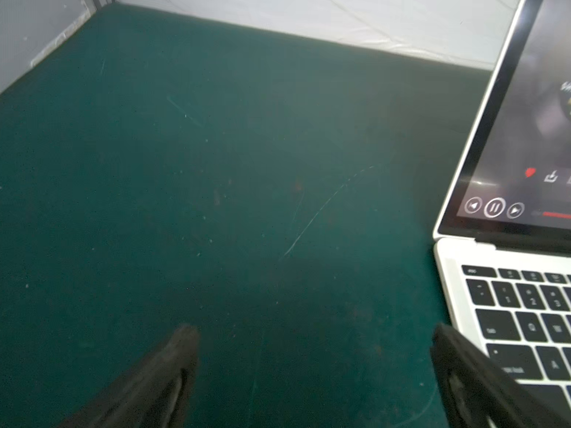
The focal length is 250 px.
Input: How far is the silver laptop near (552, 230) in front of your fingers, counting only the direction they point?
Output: About 87mm
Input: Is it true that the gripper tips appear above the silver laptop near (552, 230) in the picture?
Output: No
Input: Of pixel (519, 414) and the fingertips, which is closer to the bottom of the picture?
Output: Pixel (519, 414)
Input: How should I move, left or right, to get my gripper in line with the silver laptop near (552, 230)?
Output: Right
